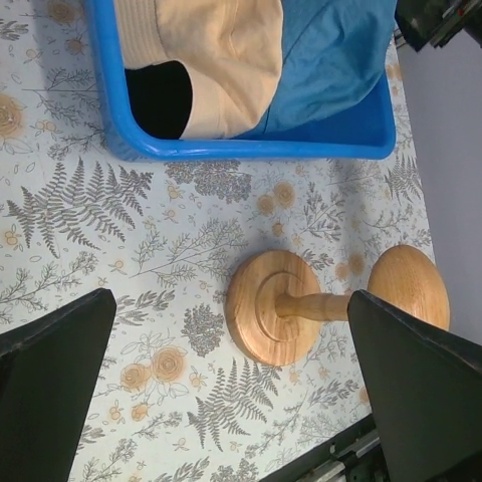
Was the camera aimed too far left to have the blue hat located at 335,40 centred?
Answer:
yes
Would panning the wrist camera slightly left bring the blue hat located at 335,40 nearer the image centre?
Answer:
no
